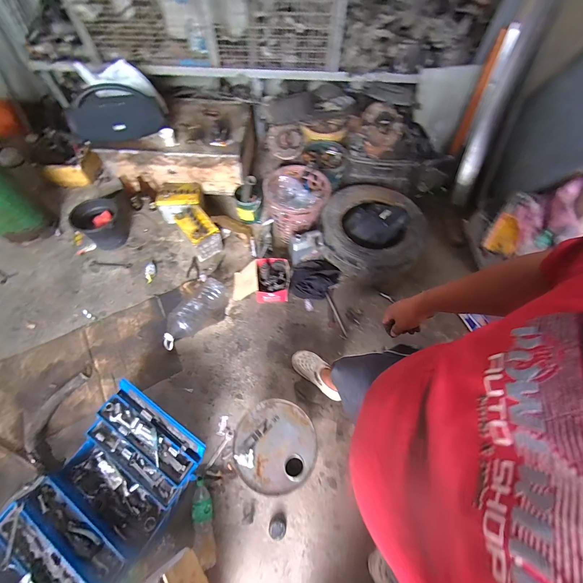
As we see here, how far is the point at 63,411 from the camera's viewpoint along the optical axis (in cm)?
126.6

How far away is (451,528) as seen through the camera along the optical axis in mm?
209

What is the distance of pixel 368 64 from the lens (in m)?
1.715

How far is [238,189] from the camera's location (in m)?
1.684

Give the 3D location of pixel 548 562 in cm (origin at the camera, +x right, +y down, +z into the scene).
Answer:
(14.4, 15.2, 15.1)

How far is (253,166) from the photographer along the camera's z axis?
2089 millimetres

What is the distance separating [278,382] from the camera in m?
1.345

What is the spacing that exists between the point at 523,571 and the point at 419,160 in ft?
6.993

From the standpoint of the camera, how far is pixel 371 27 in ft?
5.303

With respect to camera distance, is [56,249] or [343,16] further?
[56,249]

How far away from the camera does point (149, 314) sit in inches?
59.00

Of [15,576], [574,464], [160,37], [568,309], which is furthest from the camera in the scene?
[160,37]

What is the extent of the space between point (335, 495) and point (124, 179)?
6.660 ft

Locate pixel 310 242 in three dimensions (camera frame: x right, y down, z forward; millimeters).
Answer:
(107, -272, 1489)

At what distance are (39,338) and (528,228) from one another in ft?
8.846

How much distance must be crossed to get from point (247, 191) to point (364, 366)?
1.212m

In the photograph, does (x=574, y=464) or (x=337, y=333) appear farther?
(x=337, y=333)

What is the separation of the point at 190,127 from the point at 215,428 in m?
1.626

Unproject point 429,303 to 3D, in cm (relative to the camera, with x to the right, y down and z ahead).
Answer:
(29.7, 2.5, 58.0)

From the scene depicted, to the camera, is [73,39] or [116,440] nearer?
[116,440]

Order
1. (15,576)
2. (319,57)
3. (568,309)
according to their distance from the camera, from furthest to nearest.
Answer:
1. (319,57)
2. (15,576)
3. (568,309)

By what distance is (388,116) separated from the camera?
161.5cm

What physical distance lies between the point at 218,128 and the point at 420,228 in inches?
51.05
